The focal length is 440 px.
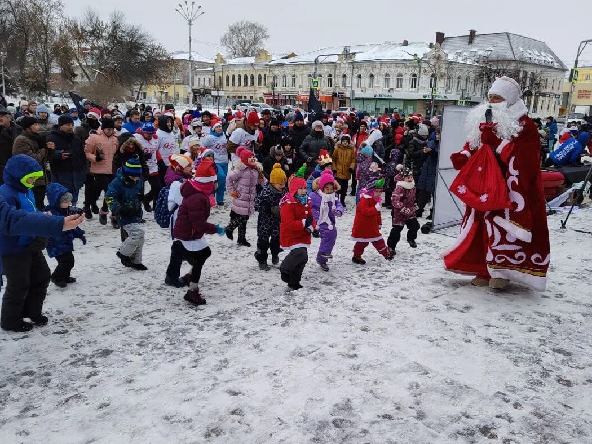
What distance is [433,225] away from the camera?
8.03 metres

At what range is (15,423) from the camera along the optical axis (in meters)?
2.71

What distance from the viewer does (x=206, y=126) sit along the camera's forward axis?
35.9ft

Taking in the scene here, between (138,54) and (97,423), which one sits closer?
(97,423)

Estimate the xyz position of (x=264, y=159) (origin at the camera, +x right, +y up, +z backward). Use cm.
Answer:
(-72, 145, -1019)

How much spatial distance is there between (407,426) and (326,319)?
157 cm

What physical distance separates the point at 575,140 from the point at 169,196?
36.6ft

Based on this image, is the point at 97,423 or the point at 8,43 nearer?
the point at 97,423

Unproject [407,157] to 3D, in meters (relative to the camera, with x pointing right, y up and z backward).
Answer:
(2.30, 1.33, -9.11)

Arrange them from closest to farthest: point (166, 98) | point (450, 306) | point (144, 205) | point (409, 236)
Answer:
point (450, 306) → point (409, 236) → point (144, 205) → point (166, 98)

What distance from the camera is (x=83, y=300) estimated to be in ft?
15.3

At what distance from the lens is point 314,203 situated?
19.4ft

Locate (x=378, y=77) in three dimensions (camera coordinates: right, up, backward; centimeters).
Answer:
(1083, 1898, -5779)

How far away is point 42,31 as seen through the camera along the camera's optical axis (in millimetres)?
35920

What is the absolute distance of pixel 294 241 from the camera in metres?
5.17

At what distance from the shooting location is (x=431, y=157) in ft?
28.2

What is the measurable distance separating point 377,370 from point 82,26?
143ft

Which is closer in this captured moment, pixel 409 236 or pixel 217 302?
pixel 217 302

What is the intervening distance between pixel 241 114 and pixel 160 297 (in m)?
6.25

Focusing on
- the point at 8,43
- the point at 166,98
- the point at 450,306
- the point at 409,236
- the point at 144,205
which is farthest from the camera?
the point at 166,98

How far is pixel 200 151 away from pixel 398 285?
189 inches

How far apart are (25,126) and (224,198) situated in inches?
188

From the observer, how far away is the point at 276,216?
5918mm
